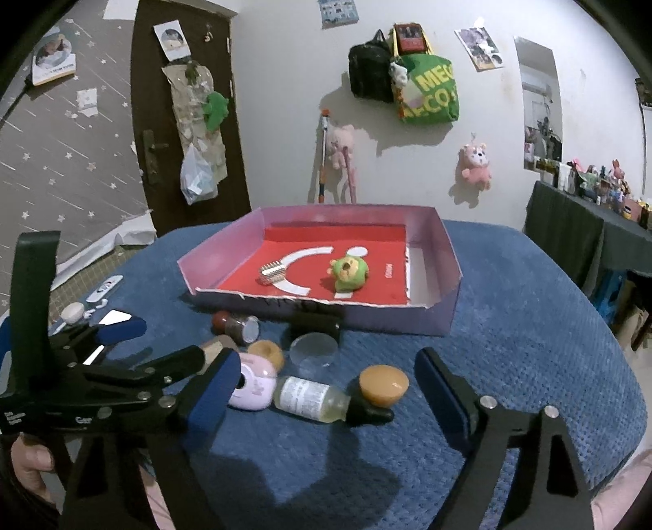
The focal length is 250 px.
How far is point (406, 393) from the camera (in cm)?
17.9
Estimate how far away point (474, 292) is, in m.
0.278
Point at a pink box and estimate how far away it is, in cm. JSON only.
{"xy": [433, 274], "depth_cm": 31.9}
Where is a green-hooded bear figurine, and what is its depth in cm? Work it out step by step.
Pixel: (349, 271)
Opposite edges: (343, 257), (354, 290)
Span in the image = sqrt((354 - 343)**2 + (290 - 257)**2) = 35 px
Physical span ~ 4.1 cm
Depth = focal length * physical span / span in the image = 250 * 4.1 / 35 = 29.3 cm
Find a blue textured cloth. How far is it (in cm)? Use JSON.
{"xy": [528, 341], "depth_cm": 19.3}
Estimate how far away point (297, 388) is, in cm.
16.7
